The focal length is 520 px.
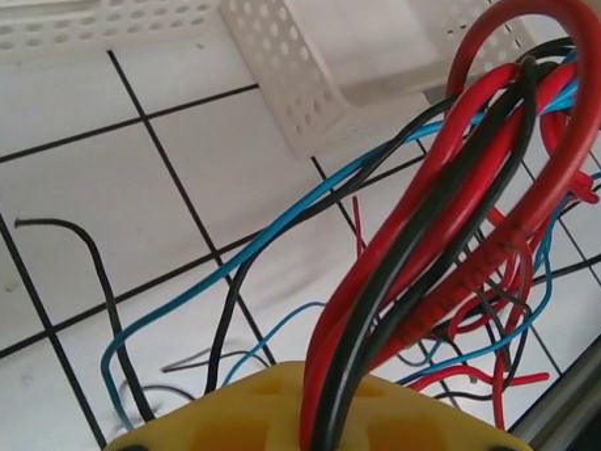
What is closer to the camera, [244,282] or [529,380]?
[244,282]

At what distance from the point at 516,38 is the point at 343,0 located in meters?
0.146

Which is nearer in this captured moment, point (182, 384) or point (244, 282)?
point (182, 384)

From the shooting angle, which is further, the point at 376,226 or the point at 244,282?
the point at 376,226

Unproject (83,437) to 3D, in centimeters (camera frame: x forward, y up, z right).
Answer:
(26.1, -10.5, -10.8)

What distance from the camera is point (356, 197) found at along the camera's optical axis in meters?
0.376

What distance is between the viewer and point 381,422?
7.2cm

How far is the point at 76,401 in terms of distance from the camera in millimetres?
265

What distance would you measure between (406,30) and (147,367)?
0.354 metres

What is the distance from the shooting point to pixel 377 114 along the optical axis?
0.994 feet

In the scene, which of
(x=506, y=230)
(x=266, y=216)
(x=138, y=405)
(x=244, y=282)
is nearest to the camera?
(x=506, y=230)

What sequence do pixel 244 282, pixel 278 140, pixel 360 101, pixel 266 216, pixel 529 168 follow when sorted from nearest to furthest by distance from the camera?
pixel 244 282, pixel 266 216, pixel 278 140, pixel 360 101, pixel 529 168

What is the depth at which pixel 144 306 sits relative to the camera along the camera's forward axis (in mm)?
293

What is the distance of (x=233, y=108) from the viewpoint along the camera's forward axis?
36.0 cm

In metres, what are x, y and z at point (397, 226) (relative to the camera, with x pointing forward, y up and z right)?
(0.065, 0.000, 0.012)

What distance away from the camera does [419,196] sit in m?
0.065

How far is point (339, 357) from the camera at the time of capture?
0.199 ft

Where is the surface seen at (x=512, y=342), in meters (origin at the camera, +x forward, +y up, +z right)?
(0.388, -0.087, 0.158)

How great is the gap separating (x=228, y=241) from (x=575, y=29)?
27.8 centimetres

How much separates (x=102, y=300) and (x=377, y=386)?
0.775 ft

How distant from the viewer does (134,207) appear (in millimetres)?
309

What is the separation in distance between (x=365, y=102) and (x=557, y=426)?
0.280 metres

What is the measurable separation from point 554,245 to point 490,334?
122 mm
